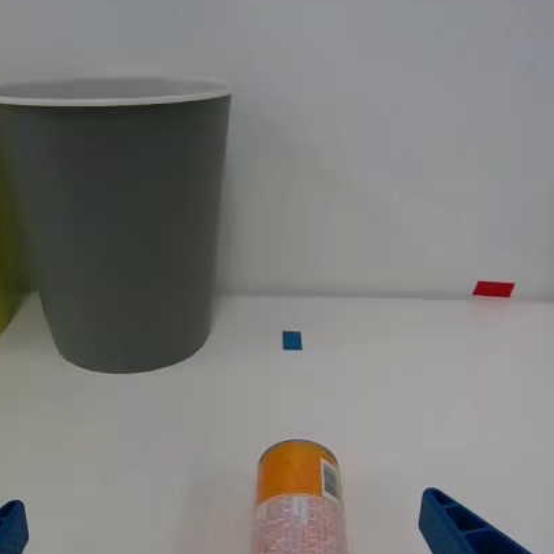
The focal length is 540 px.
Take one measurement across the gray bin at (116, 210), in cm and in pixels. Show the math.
Physical size ≈ 27.9 cm
Opposite edges: (101, 79), (101, 370)
Size in pixels = 370 - 79 = 291 px
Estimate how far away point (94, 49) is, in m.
0.50
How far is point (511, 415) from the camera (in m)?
0.44
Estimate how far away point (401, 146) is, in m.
0.54
